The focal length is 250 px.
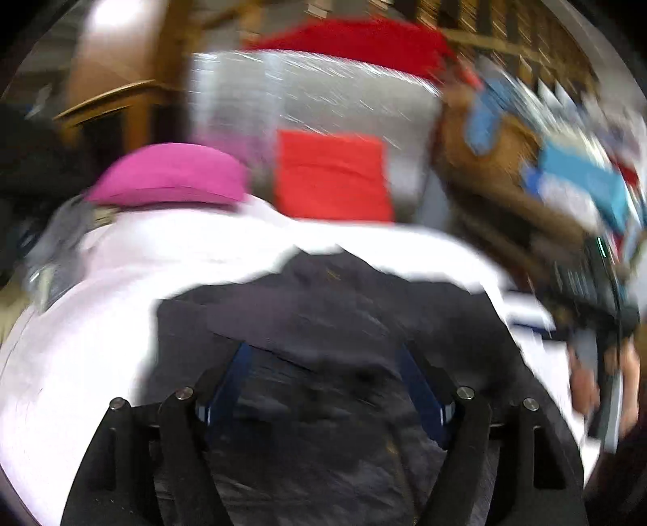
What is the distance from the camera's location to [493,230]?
86.5cm

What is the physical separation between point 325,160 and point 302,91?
0.29 metres

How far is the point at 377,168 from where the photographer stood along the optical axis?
83.1 cm

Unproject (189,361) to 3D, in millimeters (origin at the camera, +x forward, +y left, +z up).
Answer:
(227, 143, -90)

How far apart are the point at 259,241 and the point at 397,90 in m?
0.80

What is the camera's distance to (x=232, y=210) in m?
0.52

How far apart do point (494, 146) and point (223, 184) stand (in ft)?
2.51

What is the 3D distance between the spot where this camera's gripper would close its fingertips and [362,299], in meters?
0.23

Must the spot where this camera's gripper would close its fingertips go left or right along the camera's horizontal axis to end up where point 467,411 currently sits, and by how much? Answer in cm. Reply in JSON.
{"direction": "right", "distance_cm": 4.5}

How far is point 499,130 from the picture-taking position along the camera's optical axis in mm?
514

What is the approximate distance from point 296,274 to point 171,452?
1.192ft

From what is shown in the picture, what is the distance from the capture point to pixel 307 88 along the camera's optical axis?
710 mm

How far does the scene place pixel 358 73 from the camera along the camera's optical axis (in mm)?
684

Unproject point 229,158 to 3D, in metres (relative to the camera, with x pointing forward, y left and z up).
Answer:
(0.589, 0.256, 0.323)

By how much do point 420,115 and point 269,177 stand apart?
25.70 inches

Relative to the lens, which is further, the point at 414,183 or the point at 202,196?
the point at 414,183

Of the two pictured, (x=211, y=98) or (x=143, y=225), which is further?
(x=211, y=98)

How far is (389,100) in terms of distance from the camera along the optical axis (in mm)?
756

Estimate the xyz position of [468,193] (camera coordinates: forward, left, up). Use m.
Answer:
(0.951, -0.667, 0.383)

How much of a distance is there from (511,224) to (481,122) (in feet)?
1.53

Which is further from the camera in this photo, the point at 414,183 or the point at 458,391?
the point at 414,183

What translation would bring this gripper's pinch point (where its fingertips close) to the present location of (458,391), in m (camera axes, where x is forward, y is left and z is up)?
(-0.061, -0.046, -0.004)

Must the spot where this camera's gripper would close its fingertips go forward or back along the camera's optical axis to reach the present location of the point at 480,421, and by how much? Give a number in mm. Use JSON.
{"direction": "back", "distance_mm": 77}

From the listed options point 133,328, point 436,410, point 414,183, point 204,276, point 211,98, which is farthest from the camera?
point 414,183

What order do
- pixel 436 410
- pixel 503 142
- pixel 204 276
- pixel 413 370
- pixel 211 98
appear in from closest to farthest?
pixel 436 410, pixel 413 370, pixel 204 276, pixel 503 142, pixel 211 98

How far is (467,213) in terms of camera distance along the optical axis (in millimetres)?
980

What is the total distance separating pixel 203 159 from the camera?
49.1cm
